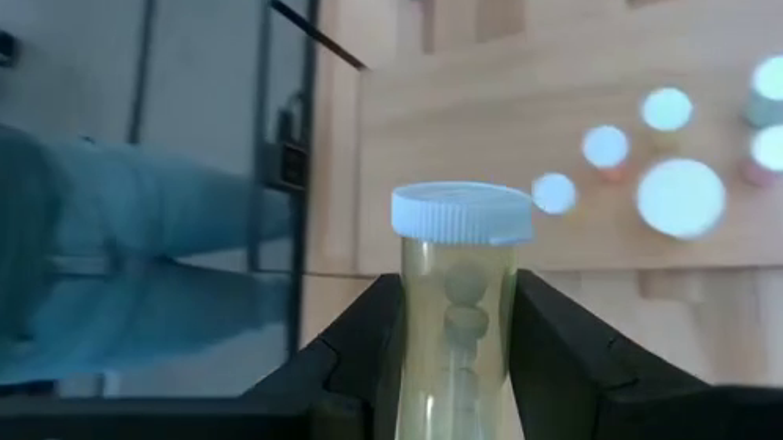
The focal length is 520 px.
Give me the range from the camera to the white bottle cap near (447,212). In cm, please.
9.3

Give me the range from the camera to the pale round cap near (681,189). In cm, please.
29.8

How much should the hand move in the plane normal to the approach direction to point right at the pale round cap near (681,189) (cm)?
15.7 right, 3.9 down

